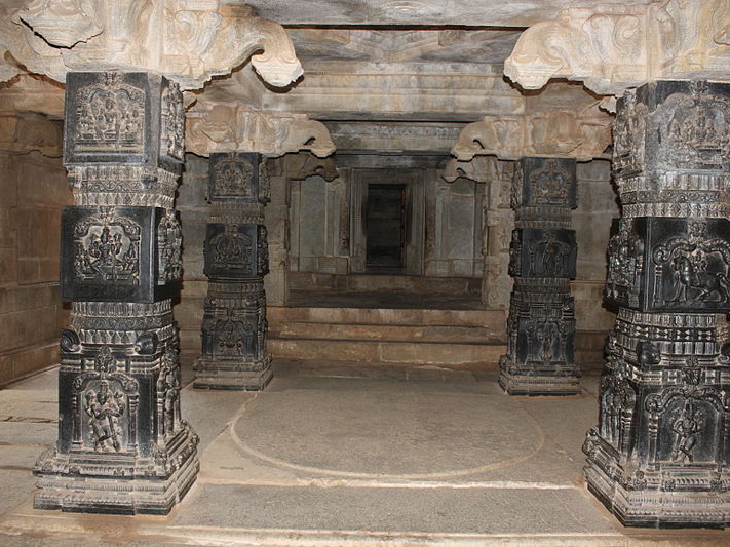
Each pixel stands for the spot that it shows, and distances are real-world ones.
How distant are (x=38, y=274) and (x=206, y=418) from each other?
142 inches

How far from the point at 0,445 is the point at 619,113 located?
498 cm

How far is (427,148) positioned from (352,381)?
3241mm

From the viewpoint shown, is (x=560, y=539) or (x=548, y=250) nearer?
(x=560, y=539)

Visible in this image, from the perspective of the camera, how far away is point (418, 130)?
25.4ft

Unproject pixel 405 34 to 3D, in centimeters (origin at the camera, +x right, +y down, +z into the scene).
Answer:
(33, -195, 473)

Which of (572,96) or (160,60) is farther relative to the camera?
(572,96)

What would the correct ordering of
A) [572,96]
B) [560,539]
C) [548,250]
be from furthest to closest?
[548,250] → [572,96] → [560,539]

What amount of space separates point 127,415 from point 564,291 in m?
4.66

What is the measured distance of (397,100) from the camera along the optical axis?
5.50 metres

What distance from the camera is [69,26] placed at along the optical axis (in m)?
2.83

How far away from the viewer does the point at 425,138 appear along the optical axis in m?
7.73

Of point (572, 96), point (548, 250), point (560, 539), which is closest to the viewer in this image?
point (560, 539)

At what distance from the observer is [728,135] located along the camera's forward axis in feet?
10.5

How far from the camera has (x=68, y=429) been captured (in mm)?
3276

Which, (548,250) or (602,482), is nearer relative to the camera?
(602,482)

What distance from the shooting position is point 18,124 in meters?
6.28

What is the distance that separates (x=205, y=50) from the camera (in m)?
3.27

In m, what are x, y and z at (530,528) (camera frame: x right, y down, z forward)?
(0.91, 1.40, 3.18)

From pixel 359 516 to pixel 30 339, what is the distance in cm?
540

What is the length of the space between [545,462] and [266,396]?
2908 mm

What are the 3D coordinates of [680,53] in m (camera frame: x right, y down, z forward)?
(1.66, -1.16, 3.05)

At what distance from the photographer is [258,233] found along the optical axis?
6280 millimetres
